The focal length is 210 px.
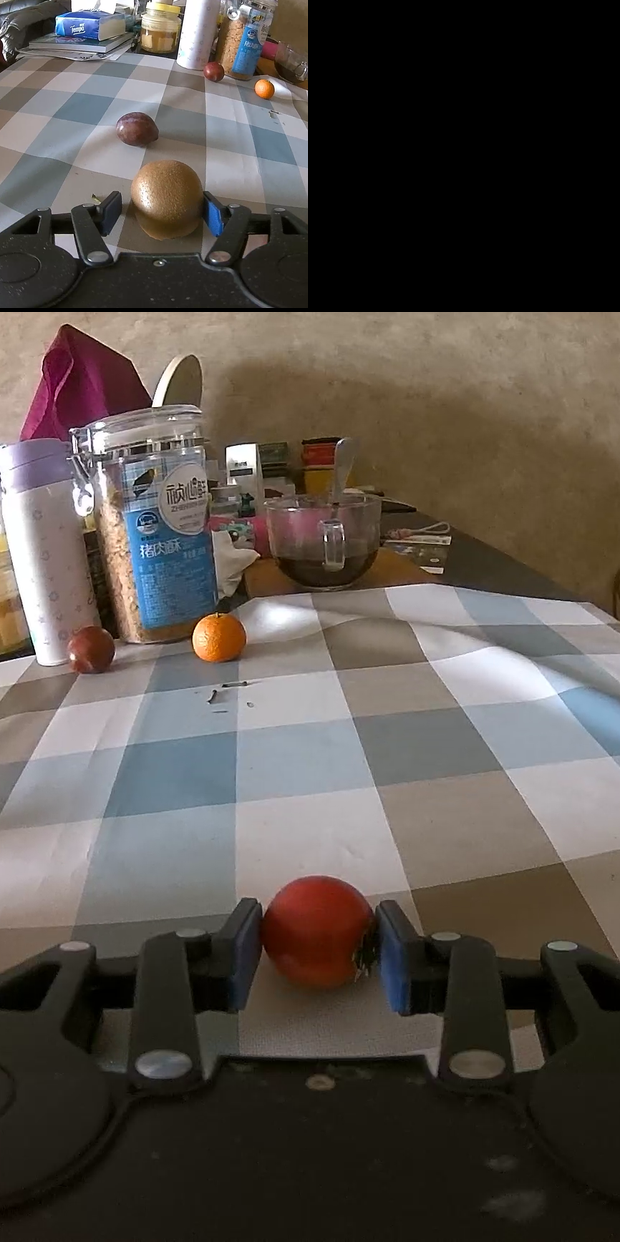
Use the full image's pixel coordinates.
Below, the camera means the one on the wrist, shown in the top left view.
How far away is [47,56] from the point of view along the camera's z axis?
381 mm

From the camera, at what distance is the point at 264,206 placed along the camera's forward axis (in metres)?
0.176

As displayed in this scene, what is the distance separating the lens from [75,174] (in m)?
0.183

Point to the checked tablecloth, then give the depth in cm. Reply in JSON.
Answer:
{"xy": [91, 105], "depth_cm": 25.9}

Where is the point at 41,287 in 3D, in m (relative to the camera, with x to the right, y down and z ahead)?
(-0.032, 0.038, 0.043)

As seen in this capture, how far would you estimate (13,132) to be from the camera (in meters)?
0.211

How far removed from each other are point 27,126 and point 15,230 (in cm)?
19.2

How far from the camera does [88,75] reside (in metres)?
0.320

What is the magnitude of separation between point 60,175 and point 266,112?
31.1cm

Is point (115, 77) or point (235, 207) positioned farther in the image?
point (115, 77)

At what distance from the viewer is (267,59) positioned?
0.483 m

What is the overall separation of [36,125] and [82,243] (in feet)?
0.673

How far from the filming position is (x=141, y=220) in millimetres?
130

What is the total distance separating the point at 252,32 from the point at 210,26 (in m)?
0.078

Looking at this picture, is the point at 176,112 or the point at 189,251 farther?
the point at 176,112

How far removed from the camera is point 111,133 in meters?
0.225

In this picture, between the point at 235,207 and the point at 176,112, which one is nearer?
the point at 235,207

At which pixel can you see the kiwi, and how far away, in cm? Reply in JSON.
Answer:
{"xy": [166, 198], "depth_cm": 12.4}

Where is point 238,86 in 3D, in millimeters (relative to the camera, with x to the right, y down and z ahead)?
(156, -125, 348)
